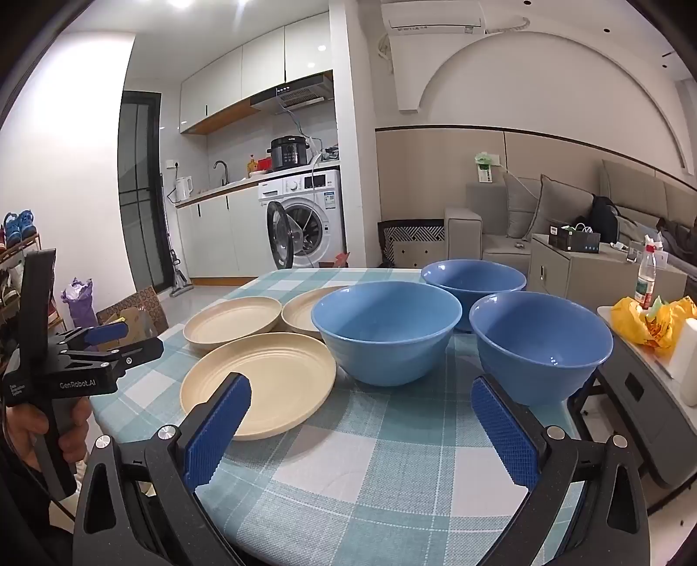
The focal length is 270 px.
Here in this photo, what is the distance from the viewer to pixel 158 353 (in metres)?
0.173

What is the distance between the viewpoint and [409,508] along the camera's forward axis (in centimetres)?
15.5

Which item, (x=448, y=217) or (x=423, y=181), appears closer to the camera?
(x=448, y=217)

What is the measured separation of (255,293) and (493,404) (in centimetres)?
64.4

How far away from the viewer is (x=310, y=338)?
0.357 meters

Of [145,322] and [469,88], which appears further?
[469,88]

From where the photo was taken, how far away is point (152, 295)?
1.416 meters

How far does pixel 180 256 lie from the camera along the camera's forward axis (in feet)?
7.450

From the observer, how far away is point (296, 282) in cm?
70.0

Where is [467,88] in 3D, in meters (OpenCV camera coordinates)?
(0.840, -1.690, 1.486)

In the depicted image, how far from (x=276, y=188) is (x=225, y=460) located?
1801 mm

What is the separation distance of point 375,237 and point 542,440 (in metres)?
1.998

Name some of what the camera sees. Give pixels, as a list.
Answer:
- side cabinet (644, 361)
- bottle (645, 278)
- yellow bag (654, 320)

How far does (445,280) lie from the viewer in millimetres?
459

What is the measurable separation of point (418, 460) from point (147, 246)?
276.4cm

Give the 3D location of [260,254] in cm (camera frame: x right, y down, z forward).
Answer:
(-80.8, -37.8, 203.0)

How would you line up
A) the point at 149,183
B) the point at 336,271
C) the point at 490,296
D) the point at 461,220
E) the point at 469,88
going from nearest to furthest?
the point at 490,296 < the point at 336,271 < the point at 461,220 < the point at 469,88 < the point at 149,183

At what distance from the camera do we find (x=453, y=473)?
0.179 metres
